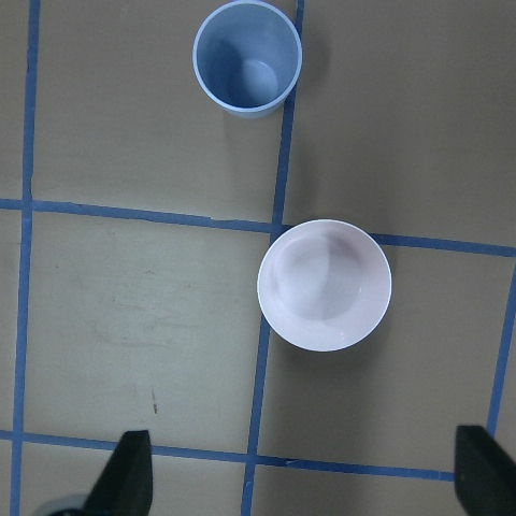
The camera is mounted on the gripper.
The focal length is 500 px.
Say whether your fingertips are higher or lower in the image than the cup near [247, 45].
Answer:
lower
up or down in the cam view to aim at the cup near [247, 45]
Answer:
up
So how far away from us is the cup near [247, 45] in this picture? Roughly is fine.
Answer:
44 cm
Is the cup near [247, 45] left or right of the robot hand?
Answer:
left
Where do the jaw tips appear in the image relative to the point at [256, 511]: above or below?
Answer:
above
